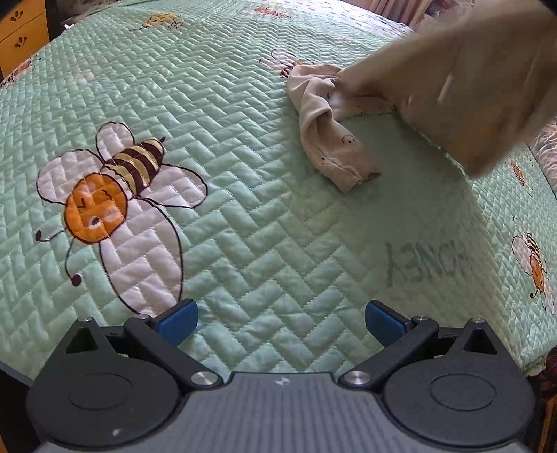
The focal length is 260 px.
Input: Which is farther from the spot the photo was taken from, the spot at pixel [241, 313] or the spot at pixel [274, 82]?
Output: spot at pixel [274, 82]
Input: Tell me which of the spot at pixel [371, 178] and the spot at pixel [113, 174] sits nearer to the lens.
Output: spot at pixel [113, 174]
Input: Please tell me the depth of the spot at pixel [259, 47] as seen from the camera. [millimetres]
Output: 344
